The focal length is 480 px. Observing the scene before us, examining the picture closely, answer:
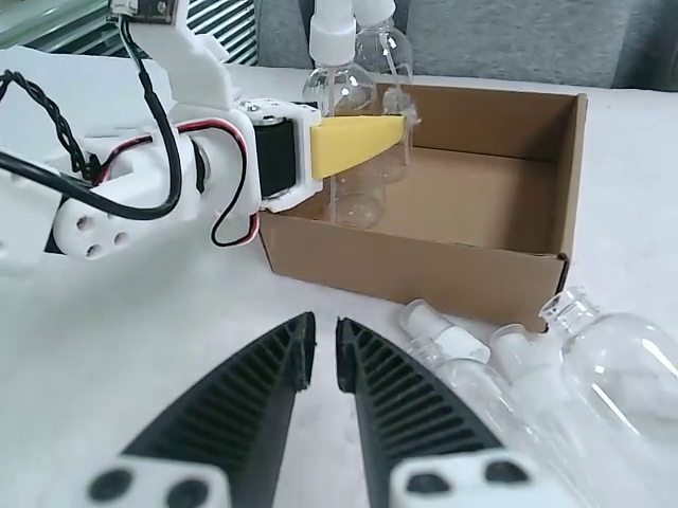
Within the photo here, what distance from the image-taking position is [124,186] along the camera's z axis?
159 millimetres

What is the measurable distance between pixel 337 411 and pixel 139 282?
5.70 inches

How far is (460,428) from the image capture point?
89mm

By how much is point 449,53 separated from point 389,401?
392 millimetres

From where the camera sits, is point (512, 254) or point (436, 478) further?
point (512, 254)

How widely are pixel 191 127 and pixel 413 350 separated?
0.460 ft

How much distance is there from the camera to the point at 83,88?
472 mm

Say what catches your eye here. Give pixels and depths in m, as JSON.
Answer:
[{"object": "box floor", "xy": [477, 202], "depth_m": 0.303}]

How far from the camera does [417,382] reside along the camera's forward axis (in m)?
0.10

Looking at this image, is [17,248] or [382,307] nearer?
[17,248]

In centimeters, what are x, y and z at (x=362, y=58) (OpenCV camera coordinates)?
(0.8, -11.3, 27.6)

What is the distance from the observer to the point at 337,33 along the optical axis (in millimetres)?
218

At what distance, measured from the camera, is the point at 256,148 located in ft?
0.63

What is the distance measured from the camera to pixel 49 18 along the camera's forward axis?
0.72 metres

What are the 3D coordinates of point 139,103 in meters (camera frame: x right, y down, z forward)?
(-0.192, -0.139, 0.440)

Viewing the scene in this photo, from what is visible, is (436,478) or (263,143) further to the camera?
(263,143)

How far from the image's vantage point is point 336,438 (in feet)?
0.67

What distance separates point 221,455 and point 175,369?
0.17m
